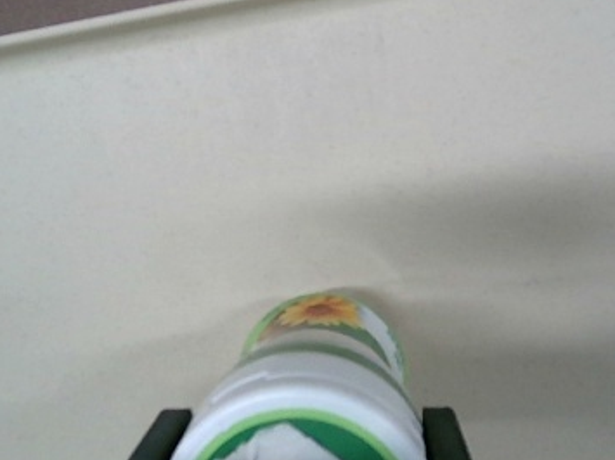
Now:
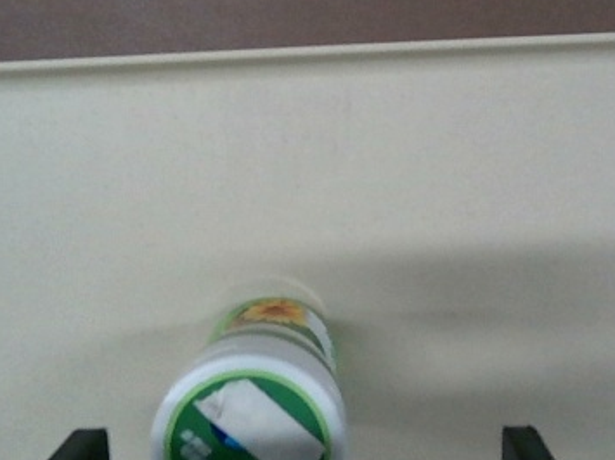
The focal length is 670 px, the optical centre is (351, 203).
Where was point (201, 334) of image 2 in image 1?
[239, 333]
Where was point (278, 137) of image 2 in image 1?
[300, 91]
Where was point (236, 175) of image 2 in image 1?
[257, 142]
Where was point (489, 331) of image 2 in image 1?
[582, 296]
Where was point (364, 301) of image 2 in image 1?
[426, 276]
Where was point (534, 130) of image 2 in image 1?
out of view
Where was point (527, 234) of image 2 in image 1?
out of view
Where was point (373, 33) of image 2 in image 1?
out of view
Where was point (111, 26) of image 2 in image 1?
out of view
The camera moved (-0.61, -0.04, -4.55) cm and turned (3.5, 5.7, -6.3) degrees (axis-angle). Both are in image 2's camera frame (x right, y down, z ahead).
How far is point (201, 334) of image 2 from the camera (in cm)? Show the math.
In image 1: (239, 333)
Lens distortion: small
Corrected for the turn = (239, 333) rotated by (-3.5, -5.7, 6.3) degrees = (151, 362)
Disparity in x = 151 − 201 = -50 px
Pixels from centre = 151 − 351 = -200 px
Depth = (focal length × move right − pixels from centre × move ahead) ÷ disparity = (670 × (-0.61) − (-200) × (-4.55)) ÷ (-50) = (-408.7 − 910) ÷ (-50) = -1318.7 ÷ (-50) = 26.4 cm
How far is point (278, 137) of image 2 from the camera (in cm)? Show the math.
In image 1: (300, 91)
Lens distortion: small
Corrected for the turn = (300, 91) rotated by (-3.5, -5.7, 6.3) degrees = (244, 123)
Disparity in x = 244 − 278 = -34 px
Pixels from centre = 244 − 351 = -107 px
Depth = (focal length × move right − pixels from centre × move ahead) ÷ disparity = (670 × (-0.61) − (-107) × (-4.55)) ÷ (-34) = (-408.7 − 486.85) ÷ (-34) = -895.55 ÷ (-34) = 26.3 cm
